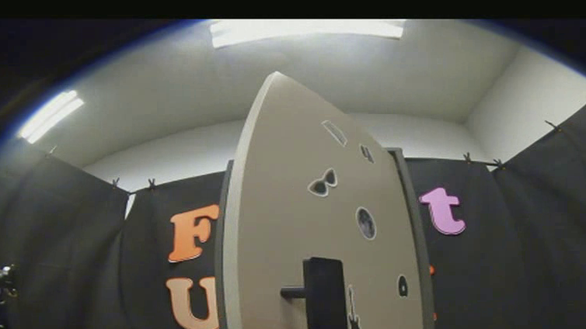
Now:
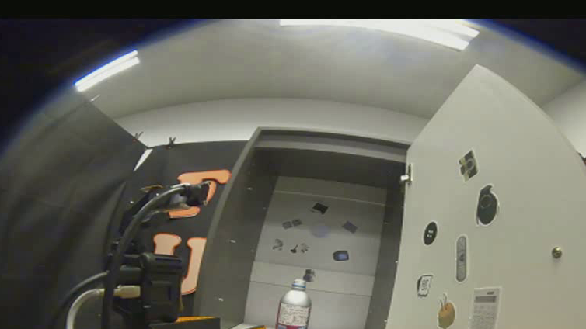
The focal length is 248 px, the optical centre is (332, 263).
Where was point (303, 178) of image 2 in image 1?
hidden
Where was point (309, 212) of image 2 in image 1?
hidden
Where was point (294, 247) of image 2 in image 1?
hidden
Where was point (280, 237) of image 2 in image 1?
hidden
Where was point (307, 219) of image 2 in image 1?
hidden
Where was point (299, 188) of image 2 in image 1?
hidden
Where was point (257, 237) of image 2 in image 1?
hidden
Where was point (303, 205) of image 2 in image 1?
hidden
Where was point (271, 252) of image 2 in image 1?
hidden
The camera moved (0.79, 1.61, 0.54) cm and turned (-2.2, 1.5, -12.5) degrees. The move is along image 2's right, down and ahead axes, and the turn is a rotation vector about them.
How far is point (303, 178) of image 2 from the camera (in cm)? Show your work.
In image 1: hidden, so can't triangulate
Depth by eye ~ 41.9 cm
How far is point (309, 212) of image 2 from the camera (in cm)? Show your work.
In image 1: hidden, so can't triangulate
Depth by eye ~ 42.6 cm
